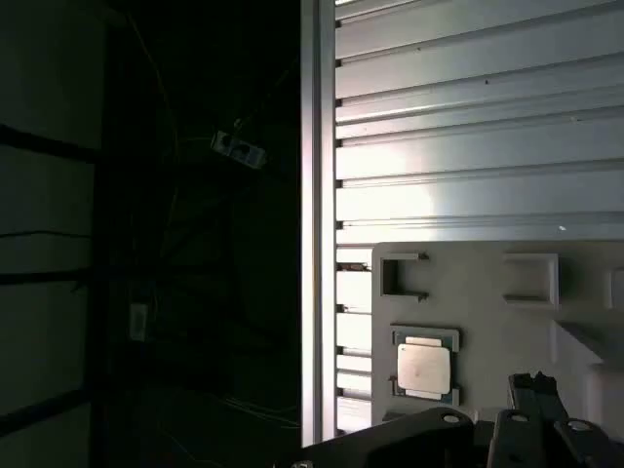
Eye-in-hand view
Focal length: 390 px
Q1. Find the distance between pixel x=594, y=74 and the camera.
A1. The depth is 275 mm.

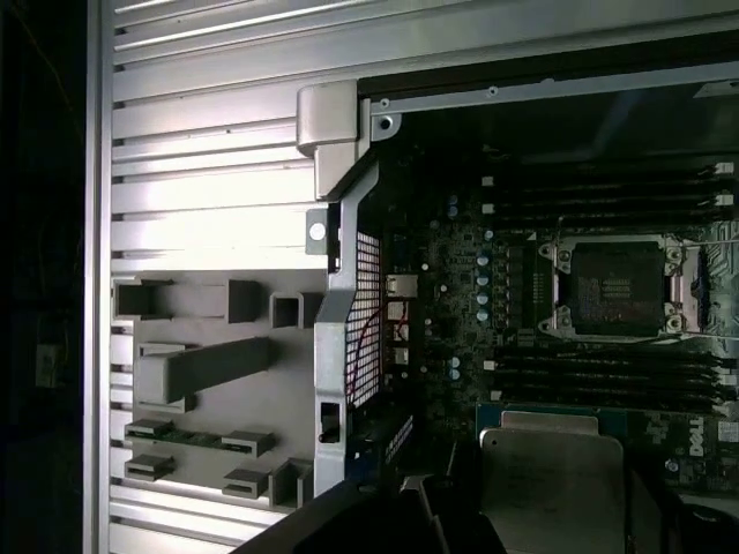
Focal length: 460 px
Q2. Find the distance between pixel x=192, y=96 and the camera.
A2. The depth is 411 mm.

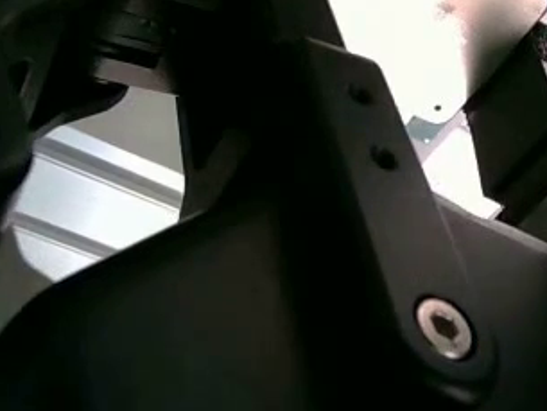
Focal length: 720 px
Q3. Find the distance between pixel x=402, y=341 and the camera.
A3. The depth is 64 mm.

